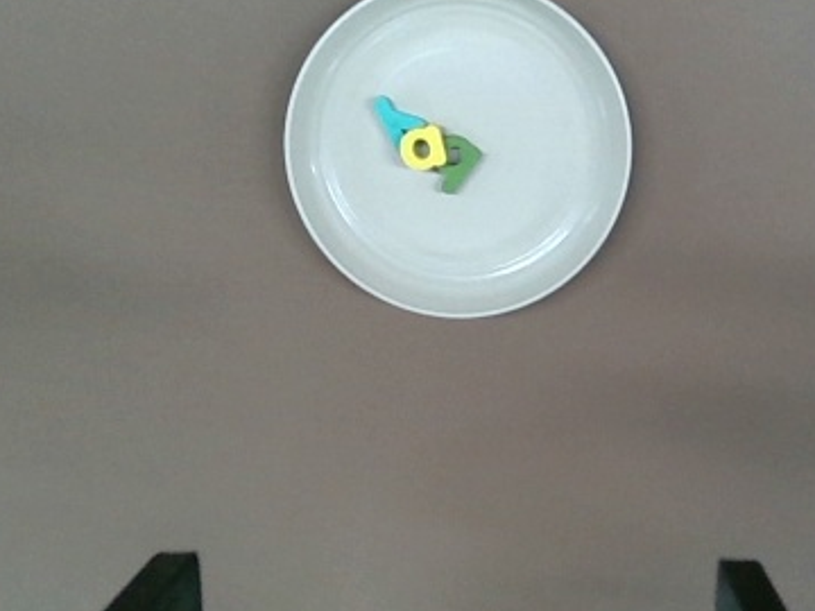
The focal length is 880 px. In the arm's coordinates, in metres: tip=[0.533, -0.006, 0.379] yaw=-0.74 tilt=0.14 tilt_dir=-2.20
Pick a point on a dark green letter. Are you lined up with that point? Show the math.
Dark green letter: at (465, 173)
Spot straight below the gripper: (490, 202)
Error right in the image ≈ -0.014 m
Error up in the image ≈ 0.018 m
Image right, in the arm's axes = (cos(yaw), sin(yaw)) = (cos(-0.74), sin(-0.74)) = (0.738, -0.674)
Image up, in the arm's axes = (-sin(yaw), cos(yaw)) = (0.674, 0.738)
Move = error right · image right + error up · image up = -0.014 · (0.738, -0.674) + 0.018 · (0.674, 0.738) = (0.002, 0.023) m
Goal = tip + move = (0.533, -0.006) + (0.002, 0.023) = (0.535, 0.017) m
Length of the move = √(0.002² + 0.023²) = 0.023 m
Lined up (within 0.02 m)? 0.023 ≥ 0.02, so no
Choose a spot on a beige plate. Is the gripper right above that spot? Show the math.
Beige plate: at (530, 78)
Spot straight below the gripper: (490, 202)
Error right in the image ≈ 0.025 m
Error up in the image ≈ 0.075 m
Image right, in the arm's axes = (cos(yaw), sin(yaw)) = (cos(-0.74), sin(-0.74)) = (0.738, -0.674)
Image up, in the arm's axes = (-sin(yaw), cos(yaw)) = (0.674, 0.738)
Move = error right · image right + error up · image up = 0.025 · (0.738, -0.674) + 0.075 · (0.674, 0.738) = (0.069, 0.038) m
Goal = tip + move = (0.533, -0.006) + (0.069, 0.038) = (0.602, 0.032) m
Length of the move = √(0.069² + 0.038²) = 0.079 m
Lined up (within 0.02 m)? 0.079 ≥ 0.02, so no
